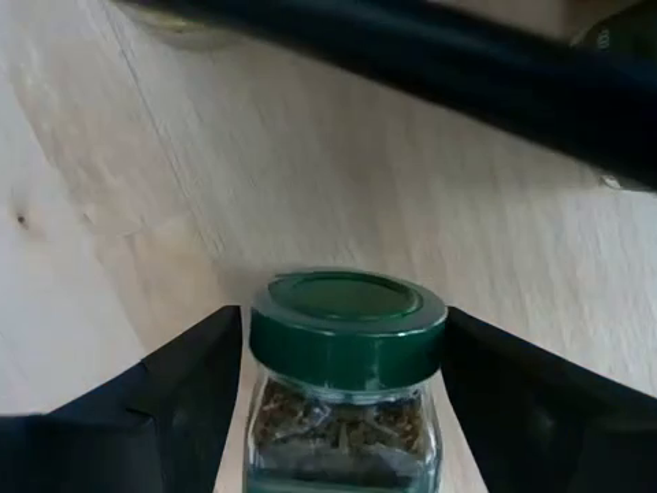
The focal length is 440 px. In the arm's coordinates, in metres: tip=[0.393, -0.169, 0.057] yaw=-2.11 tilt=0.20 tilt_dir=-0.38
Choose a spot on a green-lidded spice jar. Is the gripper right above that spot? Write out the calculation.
Green-lidded spice jar: at (346, 330)
Going straight down, the gripper lands at: (340, 322)
Error right in the image ≈ 0.000 m
Error up in the image ≈ 0.006 m
Image right, in the arm's axes = (cos(yaw), sin(yaw)) = (cos(-2.11), sin(-2.11)) = (-0.513, -0.858)
Image up, in the arm's axes = (-sin(yaw), cos(yaw)) = (0.858, -0.513)
Move = error right × image right + error up × image up = 0.000 × (-0.513, -0.858) + 0.006 × (0.858, -0.513) = (0.005, -0.003) m
New position = tip + move = (0.393, -0.169) + (0.005, -0.003) = (0.398, -0.172) m
Distance to move = √(0.005² + (-0.003)²) = 0.006 m
Lined up (within 0.02 m)? 0.006 < 0.02, so yes
